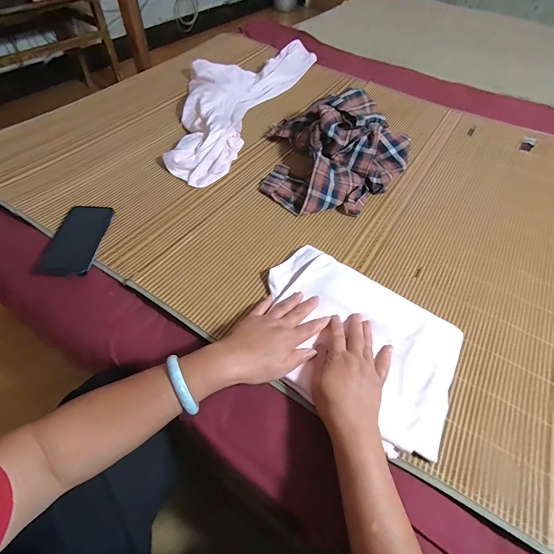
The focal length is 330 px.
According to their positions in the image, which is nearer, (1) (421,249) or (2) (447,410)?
(2) (447,410)

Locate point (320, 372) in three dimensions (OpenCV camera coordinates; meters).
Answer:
(0.056, 0.123, 0.432)

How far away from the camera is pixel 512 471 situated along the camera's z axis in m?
0.41

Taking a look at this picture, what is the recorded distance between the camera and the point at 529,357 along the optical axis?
0.51 metres

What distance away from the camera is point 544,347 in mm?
526

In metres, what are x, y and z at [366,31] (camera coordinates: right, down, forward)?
(0.404, -1.112, 1.455)

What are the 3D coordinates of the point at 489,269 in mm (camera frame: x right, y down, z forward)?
(400, -15, 620)

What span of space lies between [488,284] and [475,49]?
55.35 inches

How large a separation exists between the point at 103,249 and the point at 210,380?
0.33 m

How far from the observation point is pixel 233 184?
69.8 centimetres

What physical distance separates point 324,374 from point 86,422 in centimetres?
27.2

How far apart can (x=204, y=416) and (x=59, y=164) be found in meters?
0.62

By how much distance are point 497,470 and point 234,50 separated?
125.5 cm

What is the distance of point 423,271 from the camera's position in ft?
1.97

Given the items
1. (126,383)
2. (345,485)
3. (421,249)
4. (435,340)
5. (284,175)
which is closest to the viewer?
(345,485)

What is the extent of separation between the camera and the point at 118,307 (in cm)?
51.5

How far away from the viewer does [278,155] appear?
2.574ft

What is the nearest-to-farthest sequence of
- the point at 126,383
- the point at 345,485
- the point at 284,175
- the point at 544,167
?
the point at 345,485
the point at 126,383
the point at 284,175
the point at 544,167

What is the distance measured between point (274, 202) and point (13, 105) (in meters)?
1.85

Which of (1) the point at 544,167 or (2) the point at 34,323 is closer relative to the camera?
(2) the point at 34,323

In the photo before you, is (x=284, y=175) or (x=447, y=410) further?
(x=284, y=175)

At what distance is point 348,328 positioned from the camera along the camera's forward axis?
488mm

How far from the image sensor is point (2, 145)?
0.72 meters
